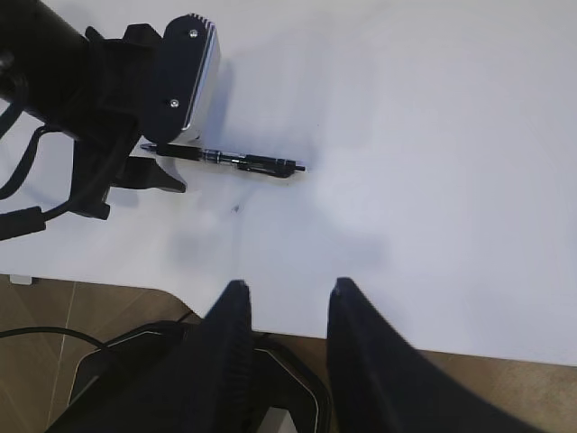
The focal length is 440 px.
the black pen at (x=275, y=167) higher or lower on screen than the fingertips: higher
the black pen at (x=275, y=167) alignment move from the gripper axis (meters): left by 0.004, down by 0.056
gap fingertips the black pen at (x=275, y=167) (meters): 0.256
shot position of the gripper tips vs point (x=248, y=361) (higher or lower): higher
